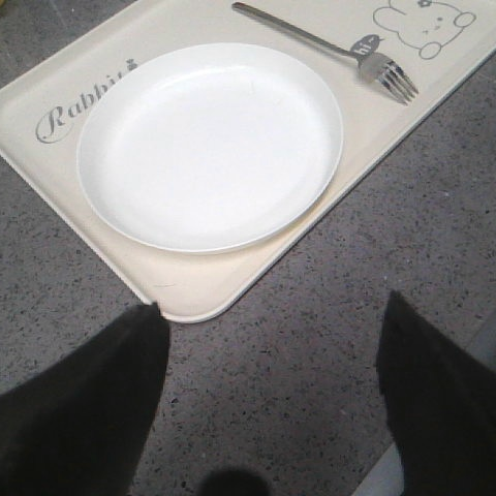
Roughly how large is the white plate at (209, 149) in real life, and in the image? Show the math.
Physical span ≈ 18.2 cm
Edge pixels: (79, 148), (341, 148)
Span in pixels = 341 − 79 = 262 px
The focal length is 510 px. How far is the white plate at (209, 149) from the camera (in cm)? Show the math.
Depth = focal length × physical span / span in pixels = 510 × 18.2 / 262 = 35.4 cm
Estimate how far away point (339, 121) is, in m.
0.349
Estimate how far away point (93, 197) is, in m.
0.335
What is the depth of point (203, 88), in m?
0.396
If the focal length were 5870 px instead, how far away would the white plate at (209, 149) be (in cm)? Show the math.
Depth = focal length × physical span / span in pixels = 5870 × 18.2 / 262 = 407.8 cm
